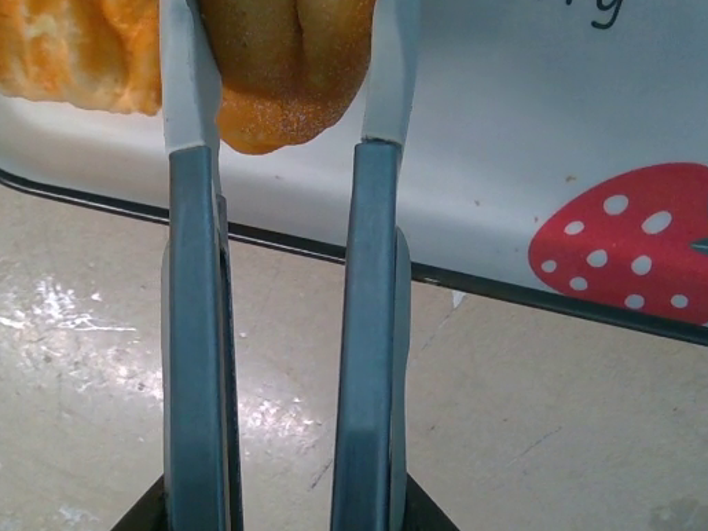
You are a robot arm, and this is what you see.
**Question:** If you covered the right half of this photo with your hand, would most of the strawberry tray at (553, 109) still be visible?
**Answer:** no

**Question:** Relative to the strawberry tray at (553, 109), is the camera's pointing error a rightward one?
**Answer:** no

